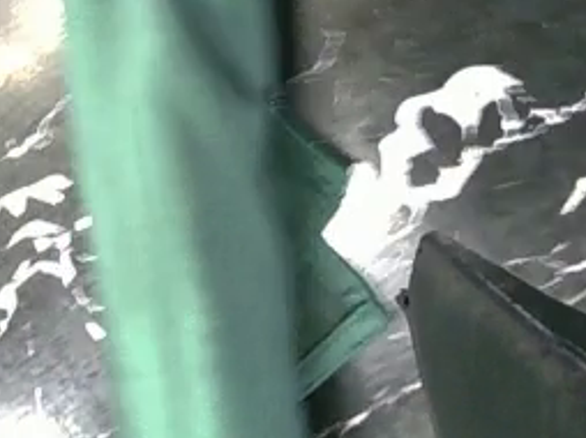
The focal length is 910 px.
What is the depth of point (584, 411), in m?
0.082
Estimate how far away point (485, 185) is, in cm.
22.9
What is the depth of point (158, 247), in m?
0.221
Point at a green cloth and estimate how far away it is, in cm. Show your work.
Location: (234, 305)
Opposite edges: (93, 218), (342, 184)
Span in pixels = √((342 − 93)² + (218 − 184)²) = 251 px
Actual span ≈ 6.7 cm
Depth = focal length × actual span / span in pixels = 910 × 6.7 / 251 = 24.3 cm
